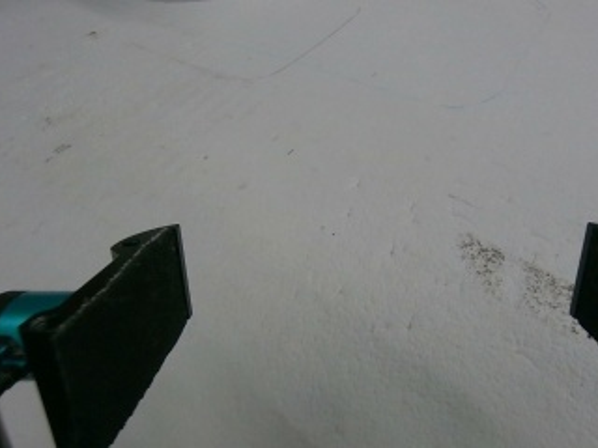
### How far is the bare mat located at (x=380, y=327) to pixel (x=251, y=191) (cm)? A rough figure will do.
9

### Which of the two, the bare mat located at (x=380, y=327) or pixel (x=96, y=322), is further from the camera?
bare mat located at (x=380, y=327)

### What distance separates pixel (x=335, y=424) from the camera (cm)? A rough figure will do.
13

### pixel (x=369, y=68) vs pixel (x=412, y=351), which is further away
pixel (x=369, y=68)

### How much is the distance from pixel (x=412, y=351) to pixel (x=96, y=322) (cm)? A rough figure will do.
11

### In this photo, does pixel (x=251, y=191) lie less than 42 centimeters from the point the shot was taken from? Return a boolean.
true

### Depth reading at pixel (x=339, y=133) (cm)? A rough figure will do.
22

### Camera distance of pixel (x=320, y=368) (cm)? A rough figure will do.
14

